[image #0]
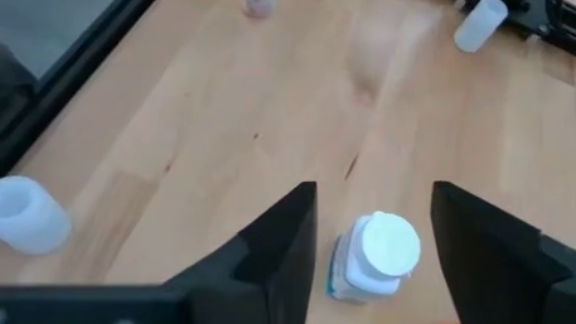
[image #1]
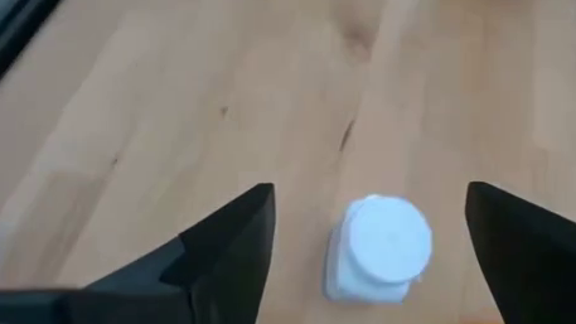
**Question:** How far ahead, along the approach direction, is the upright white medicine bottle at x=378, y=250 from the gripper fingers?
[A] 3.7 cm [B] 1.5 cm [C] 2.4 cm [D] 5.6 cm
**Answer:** D

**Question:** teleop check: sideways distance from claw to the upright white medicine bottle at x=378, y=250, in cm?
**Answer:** 0.8 cm to the right

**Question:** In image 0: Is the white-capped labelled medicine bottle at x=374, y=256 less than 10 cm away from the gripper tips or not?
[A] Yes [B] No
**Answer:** B

